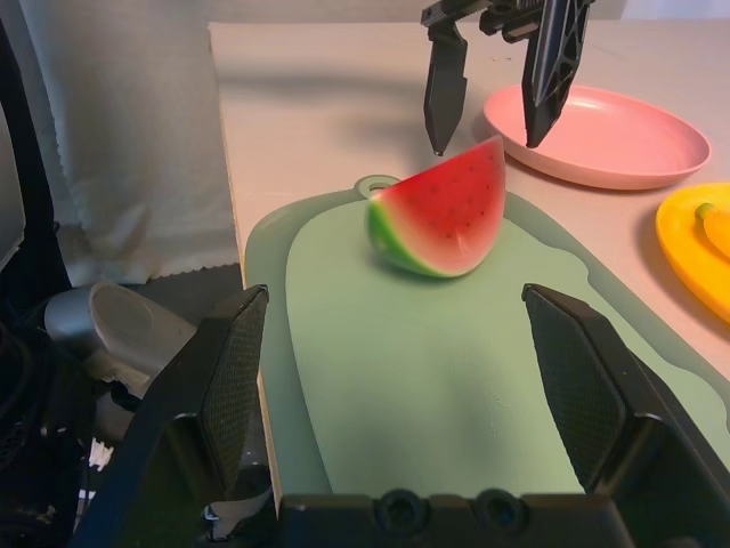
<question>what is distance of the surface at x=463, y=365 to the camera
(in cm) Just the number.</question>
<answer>22.5</answer>
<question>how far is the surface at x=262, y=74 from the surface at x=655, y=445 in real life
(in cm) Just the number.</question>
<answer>50.3</answer>
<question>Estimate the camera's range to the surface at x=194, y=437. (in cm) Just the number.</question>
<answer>8.0</answer>
